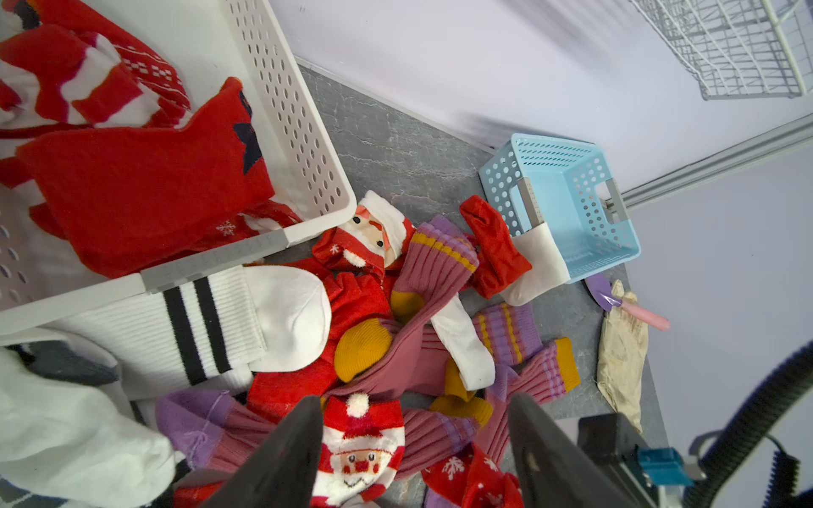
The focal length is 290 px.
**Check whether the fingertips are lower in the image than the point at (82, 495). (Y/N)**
N

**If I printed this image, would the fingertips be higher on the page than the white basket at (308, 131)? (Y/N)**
N

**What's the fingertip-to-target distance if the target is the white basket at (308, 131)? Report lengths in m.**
0.238 meters

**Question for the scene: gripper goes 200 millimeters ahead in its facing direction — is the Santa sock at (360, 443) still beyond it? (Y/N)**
N

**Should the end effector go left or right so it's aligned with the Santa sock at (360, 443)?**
Left

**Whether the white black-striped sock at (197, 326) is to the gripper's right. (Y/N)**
N

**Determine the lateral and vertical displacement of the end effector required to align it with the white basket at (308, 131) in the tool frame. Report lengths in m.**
Left by 0.091 meters, up by 0.061 meters

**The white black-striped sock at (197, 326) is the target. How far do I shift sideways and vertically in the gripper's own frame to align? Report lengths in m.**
Left by 0.159 meters, down by 0.055 meters

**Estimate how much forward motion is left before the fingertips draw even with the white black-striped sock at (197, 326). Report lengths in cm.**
10.4 centimeters

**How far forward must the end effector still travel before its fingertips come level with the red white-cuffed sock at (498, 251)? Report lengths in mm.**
253 millimeters

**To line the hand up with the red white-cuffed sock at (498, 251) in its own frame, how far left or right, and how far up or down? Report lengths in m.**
Right by 0.110 meters, down by 0.073 meters

